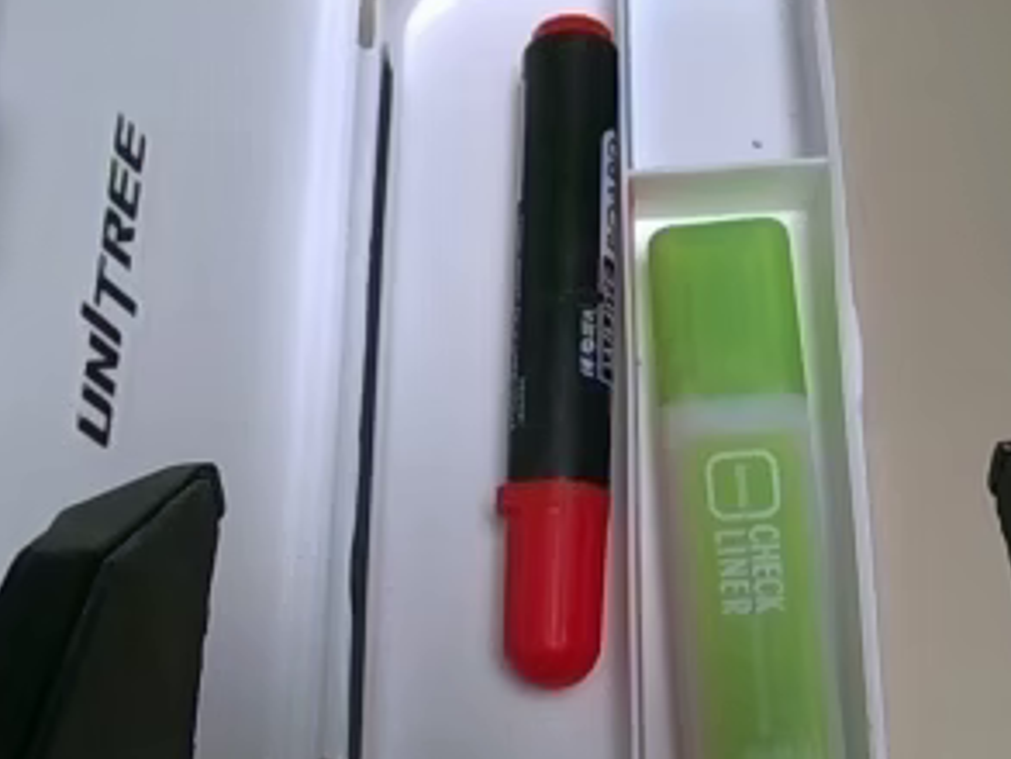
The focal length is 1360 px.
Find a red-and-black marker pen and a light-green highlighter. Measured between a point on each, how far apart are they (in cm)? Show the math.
Red-and-black marker pen: at (553, 498), depth ≈ 22.5 cm
Light-green highlighter: at (736, 450), depth ≈ 22.6 cm
Offset across the image ≈ 3.1 cm
Depth offset = 22.6 - 22.5 = 0.1 cm
Distance = √(offset across the image² + depth offset²) = √(3.1² + 0.1²) = 3.1 cm
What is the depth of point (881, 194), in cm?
26.0
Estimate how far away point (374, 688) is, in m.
0.238
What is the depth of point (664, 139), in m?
0.265
